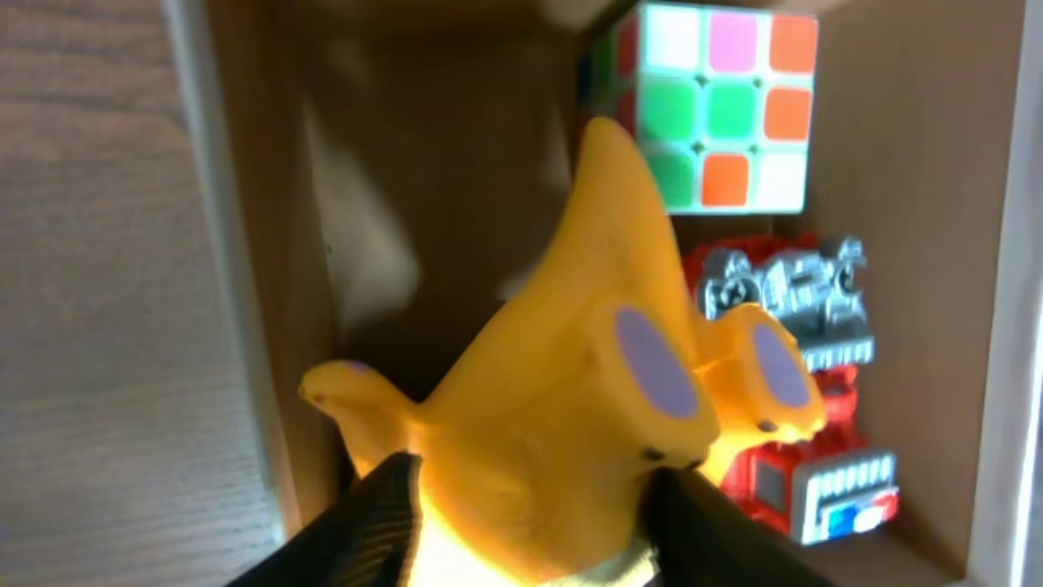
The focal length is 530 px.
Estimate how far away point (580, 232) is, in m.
0.107
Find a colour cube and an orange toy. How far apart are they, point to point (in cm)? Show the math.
Colour cube: at (696, 72), depth ≈ 14.5 cm
Orange toy: at (589, 388), depth ≈ 8.6 cm
Gap in the image plane ≈ 8.5 cm
Depth gap = 14.5 - 8.6 = 5.9 cm
Total distance = √(gap in the image plane² + depth gap²) = √(8.5² + 5.9²) = 10.3 cm
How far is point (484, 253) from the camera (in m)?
0.197
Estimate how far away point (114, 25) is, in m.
0.163
